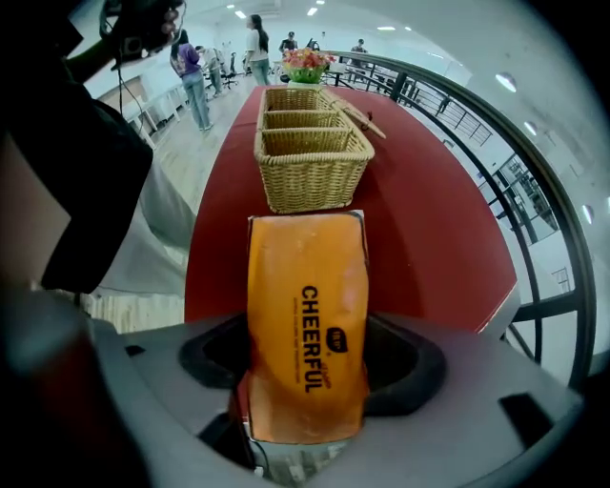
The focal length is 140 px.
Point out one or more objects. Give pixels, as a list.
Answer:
- container (310, 153)

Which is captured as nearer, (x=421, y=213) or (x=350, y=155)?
(x=350, y=155)

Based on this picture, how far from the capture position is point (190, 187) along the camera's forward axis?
118.4 centimetres

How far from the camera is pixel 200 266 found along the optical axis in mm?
184

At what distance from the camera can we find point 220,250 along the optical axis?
19.5 centimetres

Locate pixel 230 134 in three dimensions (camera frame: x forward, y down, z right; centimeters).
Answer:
(30.8, -28.8, -20.4)

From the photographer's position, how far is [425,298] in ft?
0.588

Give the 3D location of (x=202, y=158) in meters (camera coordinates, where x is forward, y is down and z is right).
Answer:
(1.378, -1.006, -1.253)

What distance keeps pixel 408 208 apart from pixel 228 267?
332mm

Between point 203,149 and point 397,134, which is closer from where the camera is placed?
point 397,134

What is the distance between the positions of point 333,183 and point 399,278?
0.170m

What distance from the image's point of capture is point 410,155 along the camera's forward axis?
1.076 ft

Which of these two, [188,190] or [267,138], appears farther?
[188,190]

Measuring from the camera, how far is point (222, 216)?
216 mm

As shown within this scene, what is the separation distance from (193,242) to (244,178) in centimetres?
14.6

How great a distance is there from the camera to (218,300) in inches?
6.63

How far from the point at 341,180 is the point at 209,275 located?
225 mm

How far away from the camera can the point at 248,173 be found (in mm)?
250
